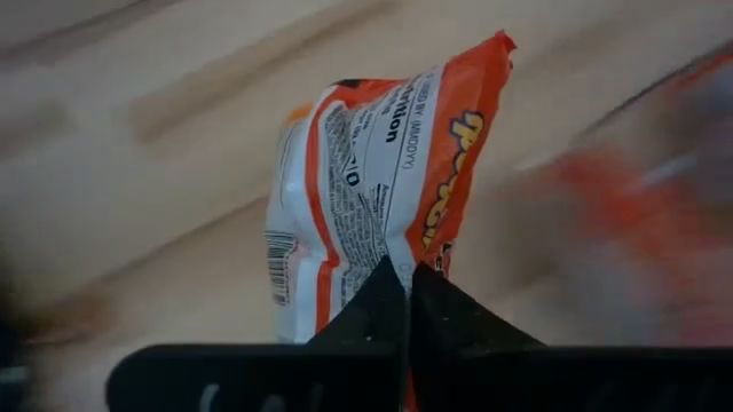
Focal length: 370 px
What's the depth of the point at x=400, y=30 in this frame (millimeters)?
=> 243 millimeters
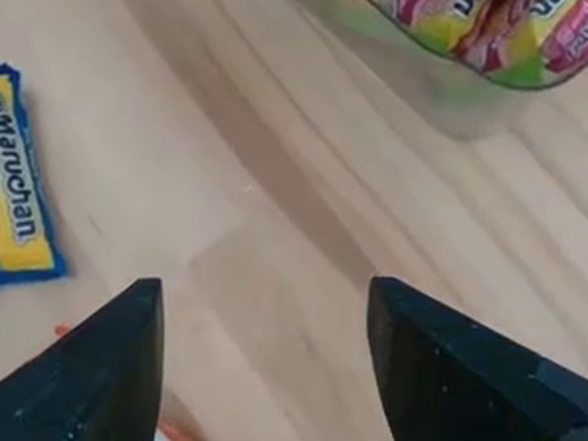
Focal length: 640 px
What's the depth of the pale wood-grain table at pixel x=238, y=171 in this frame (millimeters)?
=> 400 millimeters
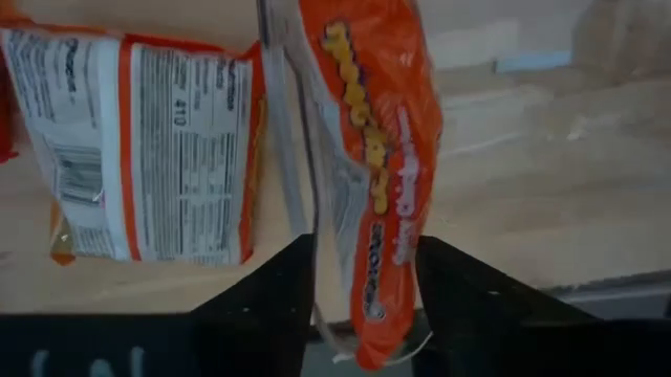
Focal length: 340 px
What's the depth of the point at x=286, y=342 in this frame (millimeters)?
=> 69 millimeters
